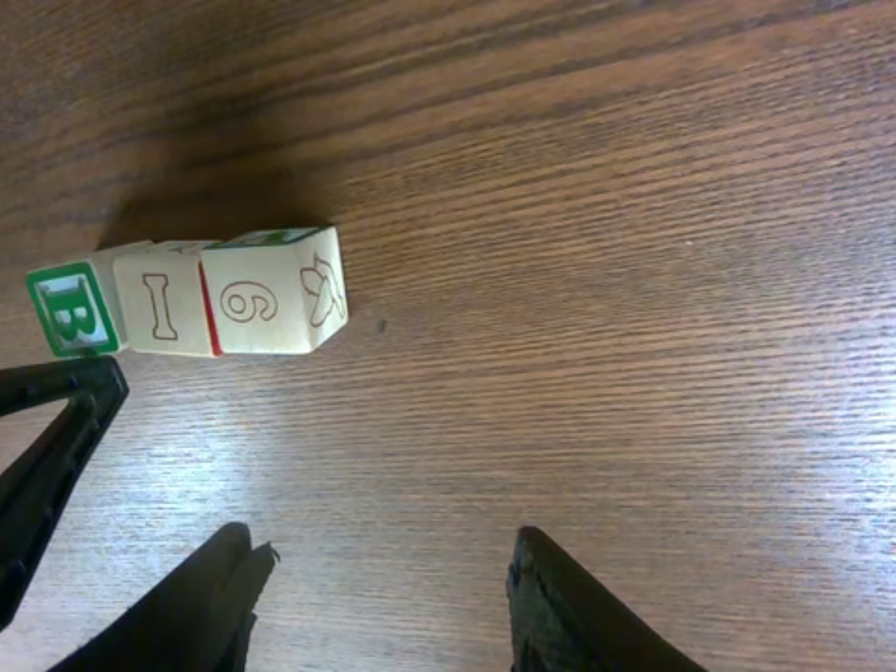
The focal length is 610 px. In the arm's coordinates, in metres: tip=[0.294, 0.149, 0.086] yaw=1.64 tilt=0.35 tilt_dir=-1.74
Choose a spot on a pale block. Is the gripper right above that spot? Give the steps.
Pale block: pixel (275, 269)
Spot straight below the gripper: (487, 349)
Gap right in the picture ~ -0.052 m
Gap up in the picture ~ 0.027 m
Picture right, in the arm's axes = (cos(yaw), sin(yaw)) = (cos(1.64), sin(1.64)) = (-0.069, 0.998)
Picture up, in the arm's axes = (-sin(yaw), cos(yaw)) = (-0.998, -0.069)
Move = gap right * picture right + gap up * picture up = -0.052 * (-0.069, 0.998) + 0.027 * (-0.998, -0.069) = (-0.023, -0.054) m
Goal = tip + move = (0.294, 0.149) + (-0.023, -0.054) = (0.271, 0.095) m
Length of the move = sqrt((-0.023)**2 + (-0.054)**2) = 0.059 m
Lined up (within 0.02 m)? 0.059 >= 0.02, so no
